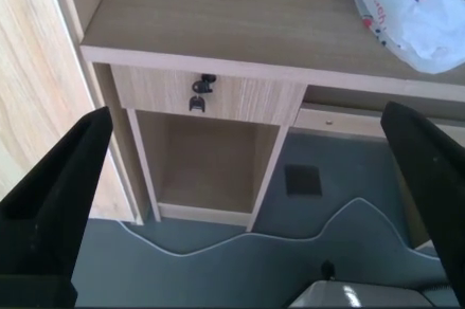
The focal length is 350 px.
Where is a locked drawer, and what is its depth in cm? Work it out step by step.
Location: (251, 100)
Edge pixels: (117, 86), (299, 105)
Span in the image = √((299 - 117)² + (105 - 86)²) = 183 px
Real span ≈ 27.5 cm
Depth = focal length · real span / span in the image = 350 · 27.5 / 183 = 52.6 cm
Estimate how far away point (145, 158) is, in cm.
71.9
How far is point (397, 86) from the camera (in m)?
0.45
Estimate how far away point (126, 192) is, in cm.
78.7
